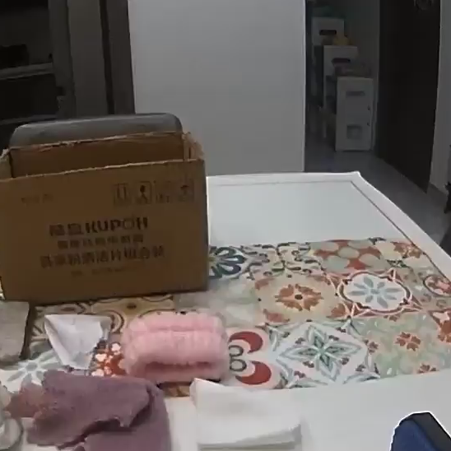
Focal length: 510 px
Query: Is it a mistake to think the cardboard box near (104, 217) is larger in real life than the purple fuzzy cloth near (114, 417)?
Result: No.
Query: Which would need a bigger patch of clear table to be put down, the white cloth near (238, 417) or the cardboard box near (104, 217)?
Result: The cardboard box.
